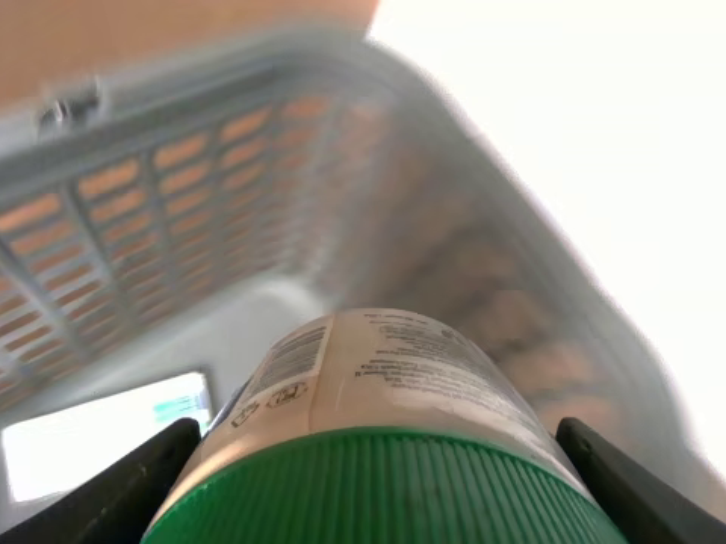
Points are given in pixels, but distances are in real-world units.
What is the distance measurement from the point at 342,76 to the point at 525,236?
120 mm

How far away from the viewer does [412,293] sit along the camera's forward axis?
339mm

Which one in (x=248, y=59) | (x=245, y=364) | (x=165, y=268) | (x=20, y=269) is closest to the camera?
(x=248, y=59)

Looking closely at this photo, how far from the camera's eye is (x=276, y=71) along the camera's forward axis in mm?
227

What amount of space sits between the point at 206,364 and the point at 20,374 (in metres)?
0.13

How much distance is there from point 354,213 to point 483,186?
0.375 ft

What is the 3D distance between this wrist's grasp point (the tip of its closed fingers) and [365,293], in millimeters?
295

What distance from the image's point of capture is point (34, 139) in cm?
17.7

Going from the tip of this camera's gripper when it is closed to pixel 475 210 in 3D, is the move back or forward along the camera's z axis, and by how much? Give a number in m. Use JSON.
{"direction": "forward", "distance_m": 0.160}

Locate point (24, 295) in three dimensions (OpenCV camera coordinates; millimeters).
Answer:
(-172, 12, 251)

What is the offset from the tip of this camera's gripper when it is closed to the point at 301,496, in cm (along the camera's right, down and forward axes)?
(-0.8, -0.7, -3.6)

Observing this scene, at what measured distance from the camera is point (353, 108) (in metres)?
0.26

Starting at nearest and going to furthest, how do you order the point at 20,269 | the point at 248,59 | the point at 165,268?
the point at 248,59
the point at 20,269
the point at 165,268

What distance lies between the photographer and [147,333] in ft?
1.26

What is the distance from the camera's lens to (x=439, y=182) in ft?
0.87

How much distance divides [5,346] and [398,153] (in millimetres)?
247

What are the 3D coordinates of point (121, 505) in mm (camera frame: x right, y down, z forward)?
(-35, 34, 72)

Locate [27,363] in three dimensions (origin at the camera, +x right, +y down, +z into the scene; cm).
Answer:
(-21.0, 5.7, 30.9)

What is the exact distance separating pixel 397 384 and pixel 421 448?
0.01 metres

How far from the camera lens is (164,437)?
3.49 inches

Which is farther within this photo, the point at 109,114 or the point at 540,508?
the point at 109,114

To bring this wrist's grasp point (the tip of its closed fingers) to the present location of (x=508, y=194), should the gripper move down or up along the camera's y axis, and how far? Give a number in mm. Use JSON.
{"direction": "up", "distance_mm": 71}

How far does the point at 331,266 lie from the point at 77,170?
228mm

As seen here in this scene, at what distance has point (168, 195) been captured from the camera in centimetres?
25.6

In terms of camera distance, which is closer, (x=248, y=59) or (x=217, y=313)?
(x=248, y=59)

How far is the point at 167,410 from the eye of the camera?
14.64 inches
